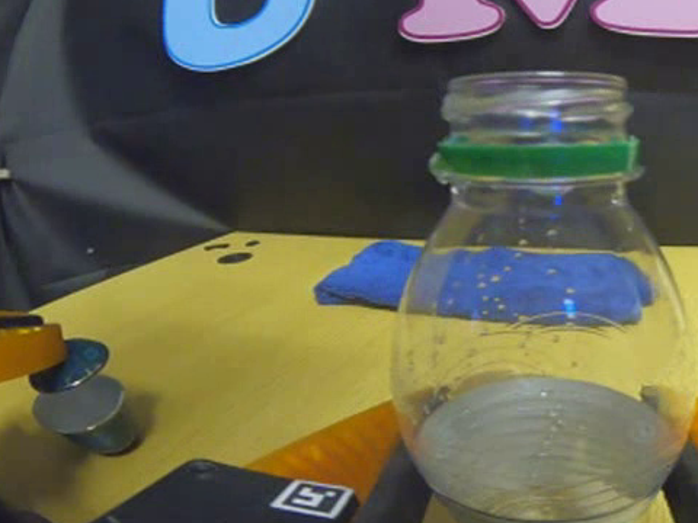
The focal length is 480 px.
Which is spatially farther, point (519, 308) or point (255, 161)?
point (255, 161)

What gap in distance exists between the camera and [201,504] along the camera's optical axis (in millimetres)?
83

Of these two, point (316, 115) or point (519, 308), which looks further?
point (316, 115)

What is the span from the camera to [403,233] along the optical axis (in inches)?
27.46

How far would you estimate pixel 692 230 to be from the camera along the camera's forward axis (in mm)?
504

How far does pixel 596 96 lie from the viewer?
0.070 metres

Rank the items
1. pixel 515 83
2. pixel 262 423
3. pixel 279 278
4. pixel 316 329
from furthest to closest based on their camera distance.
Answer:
pixel 279 278
pixel 316 329
pixel 262 423
pixel 515 83

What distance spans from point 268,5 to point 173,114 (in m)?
0.275

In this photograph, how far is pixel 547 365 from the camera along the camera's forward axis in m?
0.077

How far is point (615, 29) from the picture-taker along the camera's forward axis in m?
0.434

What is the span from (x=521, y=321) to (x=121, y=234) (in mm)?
946

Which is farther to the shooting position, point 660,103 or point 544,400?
point 660,103

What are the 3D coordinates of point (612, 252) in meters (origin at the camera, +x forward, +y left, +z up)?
(0.075, -0.046, 0.002)

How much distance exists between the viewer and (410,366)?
0.095 metres

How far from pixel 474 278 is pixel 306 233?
69.8cm

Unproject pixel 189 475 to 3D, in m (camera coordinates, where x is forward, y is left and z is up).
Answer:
(0.095, 0.042, -0.053)

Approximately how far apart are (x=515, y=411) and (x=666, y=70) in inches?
22.08

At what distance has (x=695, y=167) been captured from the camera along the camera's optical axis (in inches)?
18.37

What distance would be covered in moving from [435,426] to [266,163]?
0.692m

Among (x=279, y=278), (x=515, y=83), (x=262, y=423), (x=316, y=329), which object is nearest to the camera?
(x=515, y=83)

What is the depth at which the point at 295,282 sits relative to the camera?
573mm

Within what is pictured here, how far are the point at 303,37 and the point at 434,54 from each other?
0.197m

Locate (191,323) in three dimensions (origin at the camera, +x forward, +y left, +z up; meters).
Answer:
(0.498, 0.178, -0.072)
